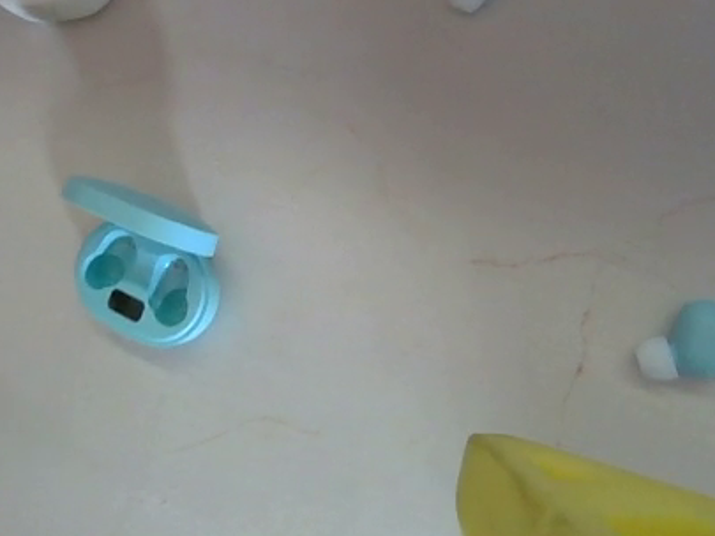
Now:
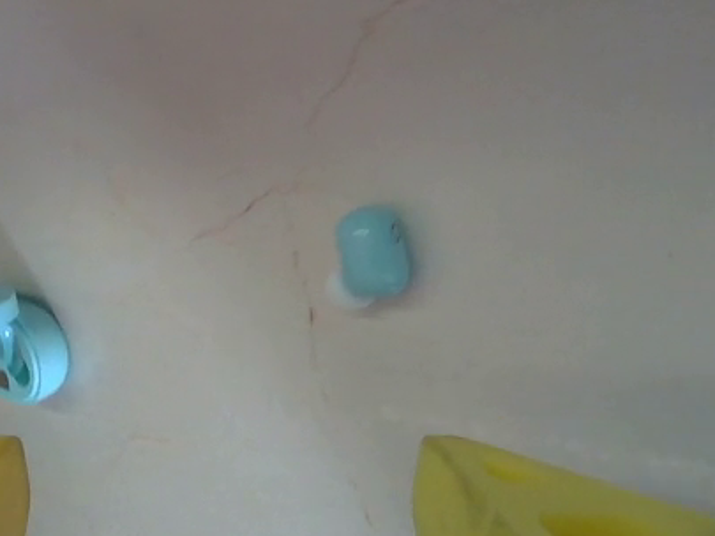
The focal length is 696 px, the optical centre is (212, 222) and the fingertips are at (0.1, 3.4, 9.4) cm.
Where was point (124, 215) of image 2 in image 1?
[380, 207]
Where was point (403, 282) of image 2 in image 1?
out of view
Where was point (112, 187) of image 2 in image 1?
[377, 177]
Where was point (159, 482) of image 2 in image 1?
[278, 472]
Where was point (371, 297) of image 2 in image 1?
[679, 373]
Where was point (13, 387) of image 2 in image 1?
[146, 321]
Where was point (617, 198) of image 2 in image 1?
out of view
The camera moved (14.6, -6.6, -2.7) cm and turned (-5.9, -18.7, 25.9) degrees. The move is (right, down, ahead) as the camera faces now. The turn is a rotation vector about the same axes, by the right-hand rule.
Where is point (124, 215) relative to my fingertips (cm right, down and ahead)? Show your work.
In image 1: (380, 207)
Lens distortion: small
With the camera's turn undone = (380, 207) rotated by (5.9, 18.7, -25.9) degrees = (601, -11)
Parallax in x = 601 - 124 = 477 px
Pixels from centre = 601 - 212 = 389 px
Depth = (focal length × move right - pixels from centre × move ahead) / parallax = (696 × 14.6 - 389 × (-2.7)) / 477 = (10161.6 - (-1050.3)) / 477 = 11211.9 / 477 = 23.5 cm
Right of the camera = (x - centre x) × depth / focal length = (124 - 212) × 23.5 / 696 = -3.0 cm
Down from the camera = (y - centre y) × depth / focal length = (215 - 222) × 23.5 / 696 = -0.2 cm
Offset = (right, down, depth) - fingertips = (-3.0, -0.2, 23.5) - (0.1, 3.4, 9.4) = (-3.1, -3.6, 14.1) cm
Would closing now pinch that exact spot? no
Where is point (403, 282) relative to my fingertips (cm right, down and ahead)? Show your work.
In image 1: out of view, so can't triangulate
Depth by eye ≈ 15.7 cm
Right of the camera = (x - centre x) × depth / focal length = (403 - 212) × 15.7 / 696 = 4.3 cm
Down from the camera = (y - centre y) × depth / focal length = (282 - 222) × 15.7 / 696 = 1.4 cm
Offset = (right, down, depth) - fingertips = (4.3, 1.4, 15.7) - (0.1, 3.4, 9.4) = (4.2, -2.0, 6.3) cm
Would closing now pinch that exact spot? no
